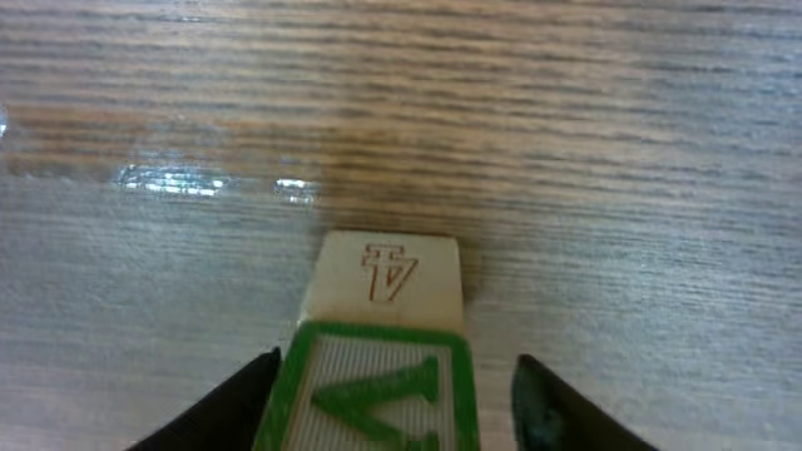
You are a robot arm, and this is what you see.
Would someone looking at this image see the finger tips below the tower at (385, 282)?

Yes

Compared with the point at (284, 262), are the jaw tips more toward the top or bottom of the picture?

Bottom

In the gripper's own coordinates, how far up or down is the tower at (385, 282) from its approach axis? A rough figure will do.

Up by 0.03 m

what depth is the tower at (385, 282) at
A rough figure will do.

0.08 m

